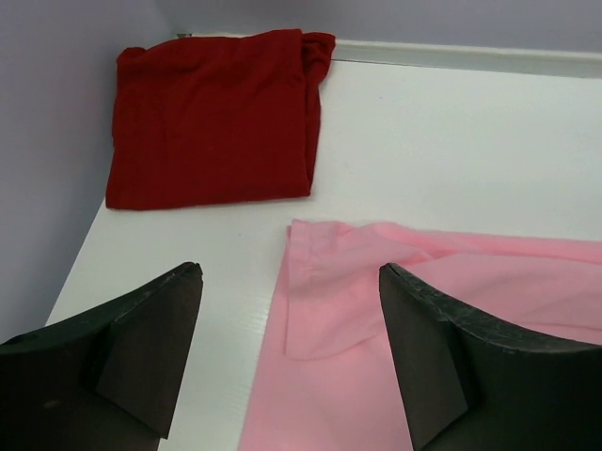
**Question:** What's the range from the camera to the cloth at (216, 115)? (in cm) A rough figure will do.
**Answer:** 42 centimeters

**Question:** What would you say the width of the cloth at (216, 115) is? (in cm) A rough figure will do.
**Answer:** 25 centimeters

